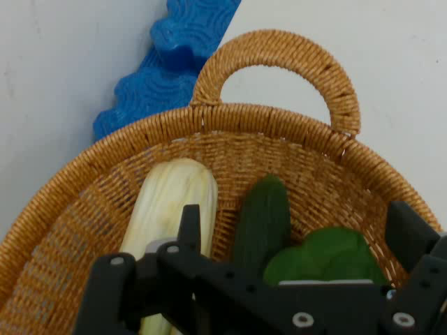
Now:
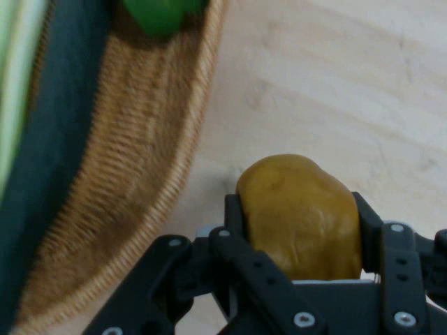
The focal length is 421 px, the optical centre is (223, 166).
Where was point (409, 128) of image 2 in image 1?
out of view
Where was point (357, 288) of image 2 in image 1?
on the gripper
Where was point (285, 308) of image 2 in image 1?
on the gripper
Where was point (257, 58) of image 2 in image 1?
out of view
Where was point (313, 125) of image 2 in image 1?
out of view
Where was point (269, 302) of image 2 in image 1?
on the gripper
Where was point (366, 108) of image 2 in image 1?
out of view
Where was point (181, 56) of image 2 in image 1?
out of view
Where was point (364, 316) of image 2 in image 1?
on the gripper
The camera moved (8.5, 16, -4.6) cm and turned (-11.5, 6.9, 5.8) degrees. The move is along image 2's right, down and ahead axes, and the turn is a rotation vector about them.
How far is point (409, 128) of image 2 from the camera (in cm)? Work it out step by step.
Same point in image 1: out of view, so can't triangulate
Depth by eye ≈ 30.9 cm
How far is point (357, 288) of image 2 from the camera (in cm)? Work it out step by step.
Same point in image 1: it moves with the camera, so can't triangulate
Depth by eye ≈ 11.6 cm
